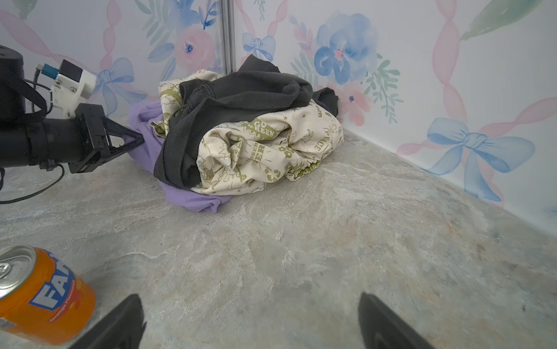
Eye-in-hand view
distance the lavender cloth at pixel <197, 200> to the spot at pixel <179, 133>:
10.4 cm
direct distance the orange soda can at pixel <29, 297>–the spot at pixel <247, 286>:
22.6 cm
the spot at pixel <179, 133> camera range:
33.9 cm
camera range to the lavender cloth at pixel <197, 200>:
36.0 cm
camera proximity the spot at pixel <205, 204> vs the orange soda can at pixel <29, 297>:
The orange soda can at pixel <29, 297>
